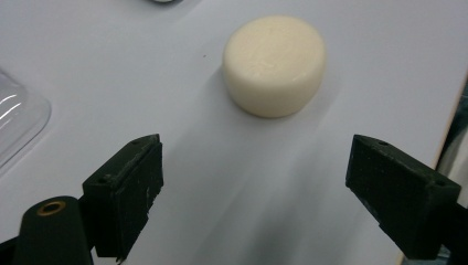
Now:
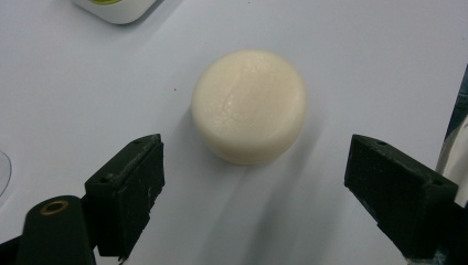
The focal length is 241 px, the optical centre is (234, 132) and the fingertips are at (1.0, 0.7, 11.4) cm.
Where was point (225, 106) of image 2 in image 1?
[254, 56]
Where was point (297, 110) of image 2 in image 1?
[318, 63]
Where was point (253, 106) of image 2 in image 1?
[278, 56]
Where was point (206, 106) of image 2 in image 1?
[238, 55]
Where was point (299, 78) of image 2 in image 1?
[320, 40]
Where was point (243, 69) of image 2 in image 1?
[270, 28]
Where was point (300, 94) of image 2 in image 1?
[321, 51]
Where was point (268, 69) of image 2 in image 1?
[293, 28]
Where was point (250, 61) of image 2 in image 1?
[276, 22]
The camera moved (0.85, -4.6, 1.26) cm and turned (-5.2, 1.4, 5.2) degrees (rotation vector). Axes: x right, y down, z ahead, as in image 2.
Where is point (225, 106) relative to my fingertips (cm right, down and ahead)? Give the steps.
In image 1: (254, 56)
Lens distortion: small
Corrected for the turn = (254, 56) rotated by (5.2, -1.4, -5.2) degrees = (240, 30)
Parallax in y = 30 - 106 = -76 px
Pixels from centre = 30 - 132 = -102 px
Depth = (focal length · move down - pixels from centre · move ahead) / parallax = (241 · (-4.6) - (-102) · 1.26) / (-76) = (-1108.6 - (-128.52)) / (-76) = -980.08 / (-76) = 12.9 cm
Right of the camera = (x - centre x) · depth / focal length = (225 - 234) · 12.9 / 241 = -0.5 cm
Down from the camera = (y - centre y) · depth / focal length = (106 - 132) · 12.9 / 241 = -1.4 cm
From the fingertips = (right, down, depth) - fingertips = (-0.5, -1.4, 12.9) - (1.0, 0.7, 11.4) = (-1.5, -2.1, 1.5) cm
Between the fingers? no
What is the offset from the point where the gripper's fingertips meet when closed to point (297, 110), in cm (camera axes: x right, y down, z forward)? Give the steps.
In image 1: (318, 63)
Lens distortion: small
Corrected for the turn = (318, 63) rotated by (5.2, -1.4, -5.2) degrees = (306, 32)
Parallax in y = 32 - 110 = -78 px
Pixels from centre = 32 - 132 = -100 px
Depth = (focal length · move down - pixels from centre · move ahead) / parallax = (241 · (-4.6) - (-100) · 1.26) / (-78) = (-1108.6 - (-126)) / (-78) = -982.6 / (-78) = 12.6 cm
Right of the camera = (x - centre x) · depth / focal length = (297 - 234) · 12.6 / 241 = 3.3 cm
Down from the camera = (y - centre y) · depth / focal length = (110 - 132) · 12.6 / 241 = -1.2 cm
From the fingertips = (right, down, depth) - fingertips = (3.3, -1.2, 12.6) - (1.0, 0.7, 11.4) = (2.3, -1.9, 1.2) cm
Between the fingers? no
